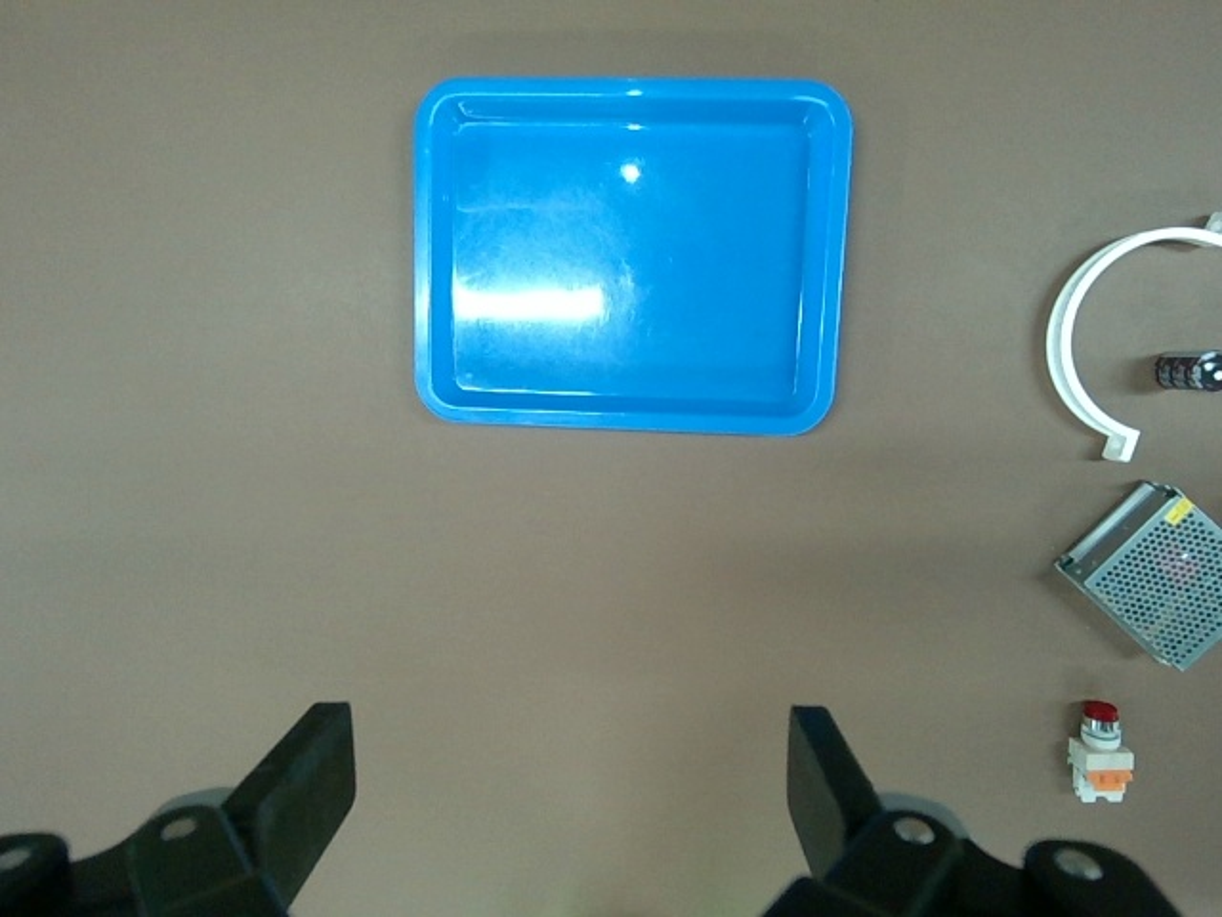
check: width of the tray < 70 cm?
yes
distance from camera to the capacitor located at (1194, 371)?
about 54.1 cm
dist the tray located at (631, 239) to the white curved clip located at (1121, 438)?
about 41.6 cm
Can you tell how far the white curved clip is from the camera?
about 57.3 cm
